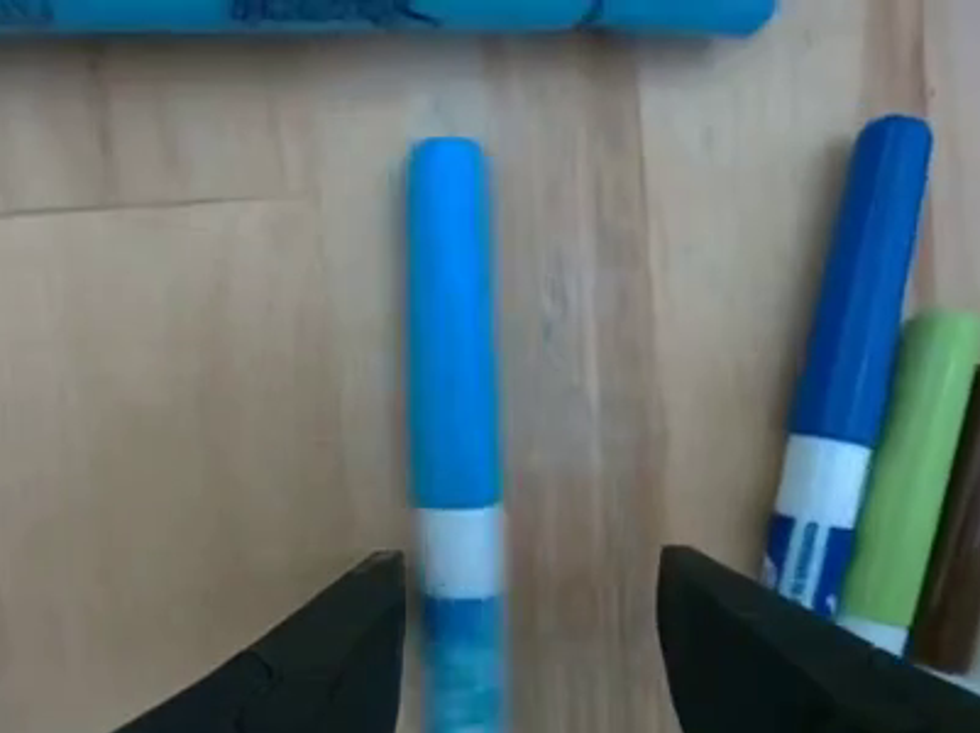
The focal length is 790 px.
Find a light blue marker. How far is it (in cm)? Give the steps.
Pixel: (448, 367)
Edges: (414, 509), (502, 507)
Apparent size = √((502 - 414)² + (509 - 507)²) = 88 px
True size ≈ 1.1 cm
Depth = focal length · true size / apparent size = 790 · 1.1 / 88 = 9.9 cm
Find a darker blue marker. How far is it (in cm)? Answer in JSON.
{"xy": [851, 343], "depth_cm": 10.6}
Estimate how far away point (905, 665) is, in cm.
7.0
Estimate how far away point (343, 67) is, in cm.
9.8
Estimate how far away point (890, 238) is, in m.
0.10
